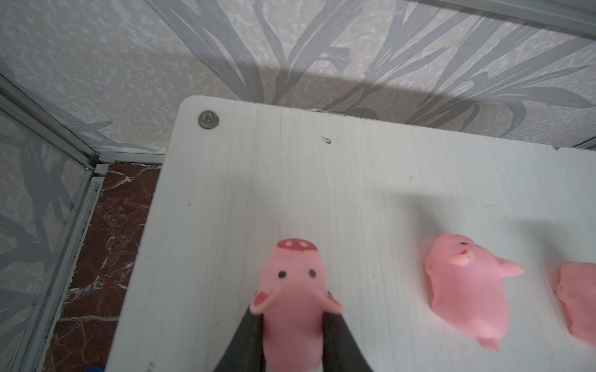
Seen from the camera, point (383, 250) lies at a depth of 122 mm.
A straight line from point (94, 78) to point (476, 57) would be 587 mm long.
The additional distance from the camera to point (94, 78), beyond point (223, 109), is 182 mm.
The extra depth of point (476, 57) over point (224, 142) is 190 mm.
The camera's distance to point (484, 116) comes out to 440 mm.
Point (83, 250) lies at roughly 391 mm from the camera.
